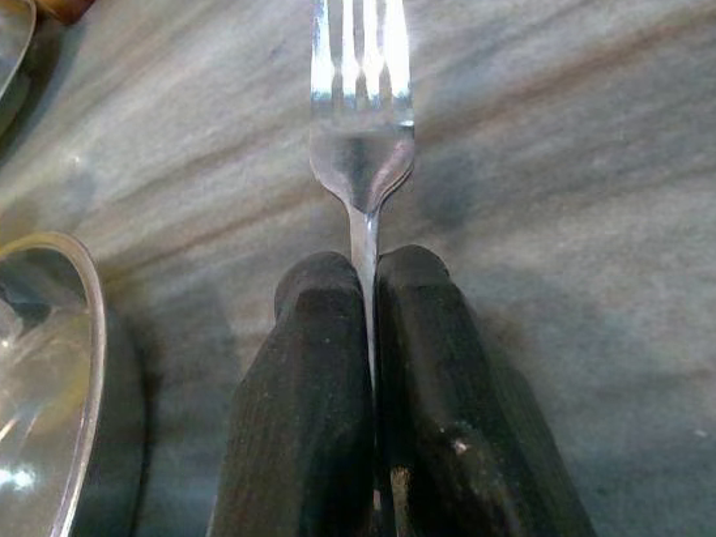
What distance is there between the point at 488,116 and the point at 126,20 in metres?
0.294

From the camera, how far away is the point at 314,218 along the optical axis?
14.7cm

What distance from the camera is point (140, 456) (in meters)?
0.139

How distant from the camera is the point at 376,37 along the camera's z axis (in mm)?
134

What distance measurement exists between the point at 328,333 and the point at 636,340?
0.057 metres

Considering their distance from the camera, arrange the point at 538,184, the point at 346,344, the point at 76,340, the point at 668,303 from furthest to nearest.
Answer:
the point at 76,340 → the point at 538,184 → the point at 668,303 → the point at 346,344

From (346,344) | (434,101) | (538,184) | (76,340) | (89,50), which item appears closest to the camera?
(346,344)

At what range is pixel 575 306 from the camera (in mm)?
99

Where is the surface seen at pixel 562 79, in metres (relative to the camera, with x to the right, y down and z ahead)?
(0.048, -0.045, 0.122)

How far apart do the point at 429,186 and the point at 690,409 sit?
0.236 ft

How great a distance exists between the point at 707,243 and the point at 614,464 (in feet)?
0.135

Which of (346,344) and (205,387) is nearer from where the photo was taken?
(346,344)

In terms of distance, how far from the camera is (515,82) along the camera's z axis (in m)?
0.129

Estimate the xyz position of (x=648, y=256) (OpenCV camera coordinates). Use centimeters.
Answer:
(5.3, -0.2, 9.6)

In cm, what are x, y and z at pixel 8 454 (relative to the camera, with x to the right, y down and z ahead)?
(-12.3, 6.5, 18.5)

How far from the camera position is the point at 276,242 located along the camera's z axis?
15.3 centimetres

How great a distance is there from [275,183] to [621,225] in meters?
0.102

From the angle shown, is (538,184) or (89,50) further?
(89,50)

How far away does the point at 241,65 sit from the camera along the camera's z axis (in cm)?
21.2

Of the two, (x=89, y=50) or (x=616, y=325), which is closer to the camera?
(x=616, y=325)

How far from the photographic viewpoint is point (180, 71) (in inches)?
9.65

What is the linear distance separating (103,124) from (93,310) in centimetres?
18.2

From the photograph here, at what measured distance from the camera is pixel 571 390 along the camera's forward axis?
9.4cm
